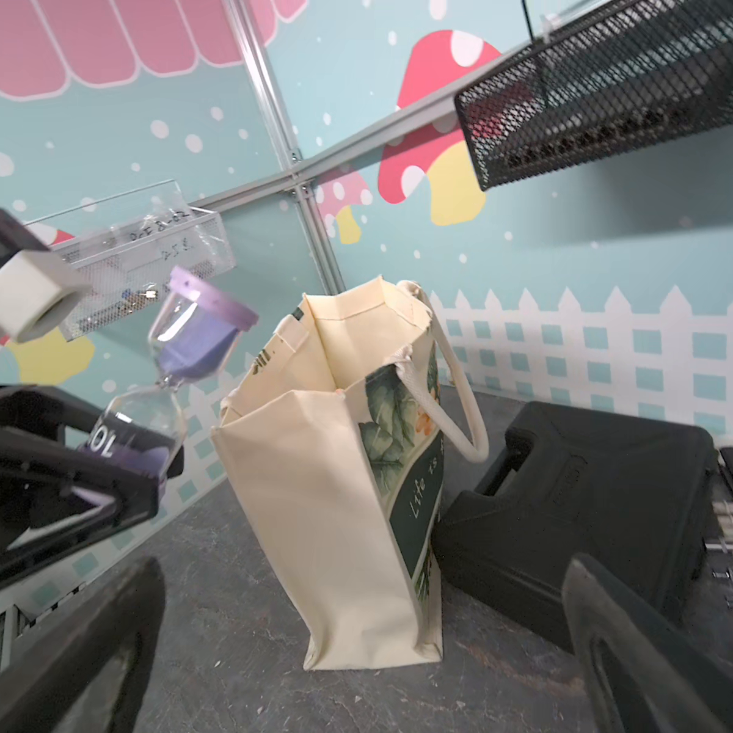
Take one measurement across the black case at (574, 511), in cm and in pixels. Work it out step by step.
Physical size ≈ 22.9 cm
Opposite edges: (553, 642), (591, 410)
Apparent size = √((591 − 553)² + (642 − 410)²) = 235 px
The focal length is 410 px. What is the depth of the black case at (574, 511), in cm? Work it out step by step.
Distance = focal length × physical size / apparent size = 410 × 22.9 / 235 = 40.0 cm
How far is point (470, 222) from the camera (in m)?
0.625
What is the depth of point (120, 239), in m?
0.631
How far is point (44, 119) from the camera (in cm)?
60.0
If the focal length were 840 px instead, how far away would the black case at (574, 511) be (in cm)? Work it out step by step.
Distance = focal length × physical size / apparent size = 840 × 22.9 / 235 = 81.9 cm
